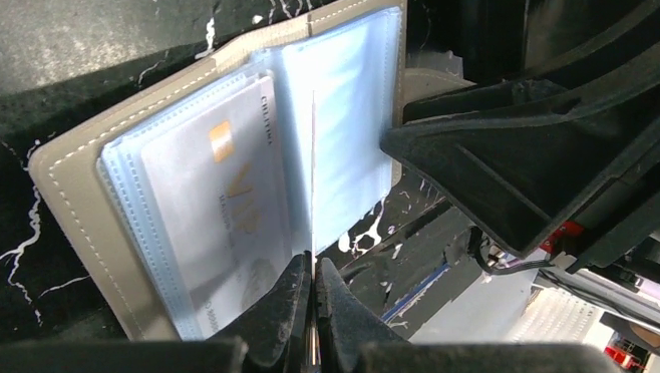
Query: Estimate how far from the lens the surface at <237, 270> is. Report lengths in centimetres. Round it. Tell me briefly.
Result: 16 cm, roughly.
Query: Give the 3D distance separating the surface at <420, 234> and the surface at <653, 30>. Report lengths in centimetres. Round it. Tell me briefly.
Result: Best guess: 18 cm.
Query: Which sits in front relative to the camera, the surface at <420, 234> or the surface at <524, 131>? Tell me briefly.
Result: The surface at <524, 131>, by the look of it.
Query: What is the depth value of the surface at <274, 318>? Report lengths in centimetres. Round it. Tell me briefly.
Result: I'd say 9 cm.
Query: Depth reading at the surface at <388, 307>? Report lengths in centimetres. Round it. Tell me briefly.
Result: 32 cm from the camera.
